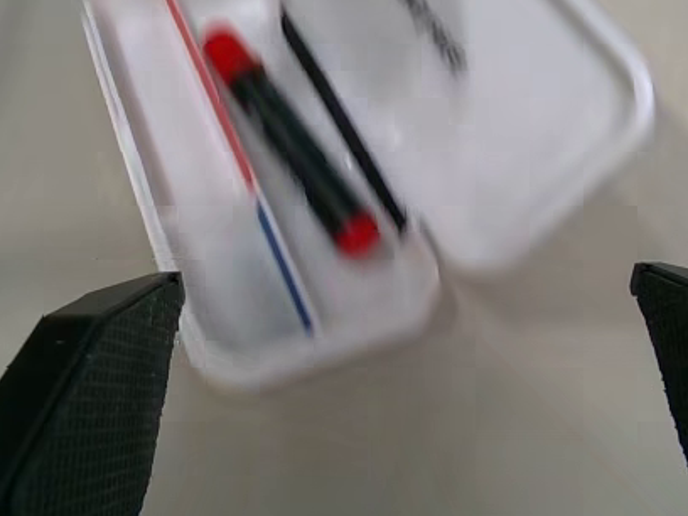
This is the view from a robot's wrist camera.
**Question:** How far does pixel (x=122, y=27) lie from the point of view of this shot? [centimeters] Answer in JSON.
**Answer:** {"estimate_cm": 29.8}

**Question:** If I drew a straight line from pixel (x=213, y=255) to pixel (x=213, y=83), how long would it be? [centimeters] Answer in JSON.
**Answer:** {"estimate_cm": 8.4}

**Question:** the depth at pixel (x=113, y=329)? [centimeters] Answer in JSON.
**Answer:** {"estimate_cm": 7.7}

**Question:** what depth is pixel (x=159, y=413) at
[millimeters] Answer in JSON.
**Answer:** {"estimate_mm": 94}

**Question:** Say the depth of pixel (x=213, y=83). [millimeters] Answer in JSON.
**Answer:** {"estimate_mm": 275}

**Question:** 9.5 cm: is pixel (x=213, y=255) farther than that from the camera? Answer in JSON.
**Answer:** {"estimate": true}

